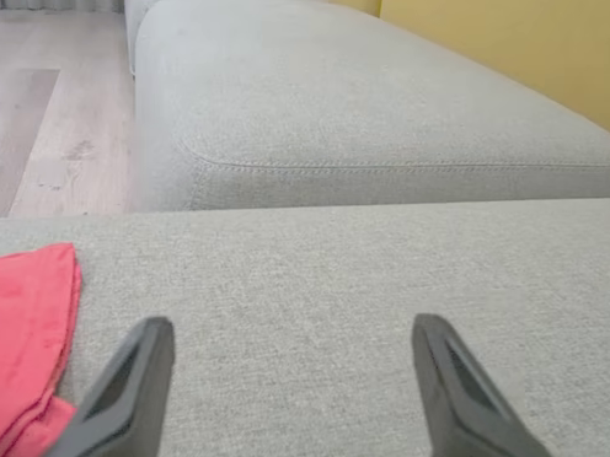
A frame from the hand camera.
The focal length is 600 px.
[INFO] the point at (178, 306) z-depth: 264 millimeters
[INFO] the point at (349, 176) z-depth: 592 millimeters
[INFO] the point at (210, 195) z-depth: 569 millimeters
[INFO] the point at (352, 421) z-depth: 205 millimeters
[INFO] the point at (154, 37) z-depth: 1108 millimeters
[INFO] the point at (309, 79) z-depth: 745 millimeters
